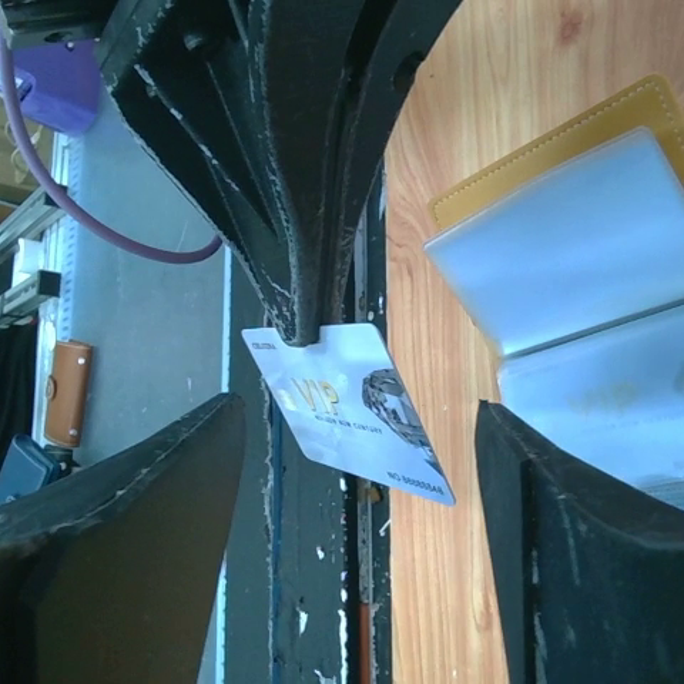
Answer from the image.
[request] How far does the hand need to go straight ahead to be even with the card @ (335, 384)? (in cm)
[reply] about 1.8 centimeters
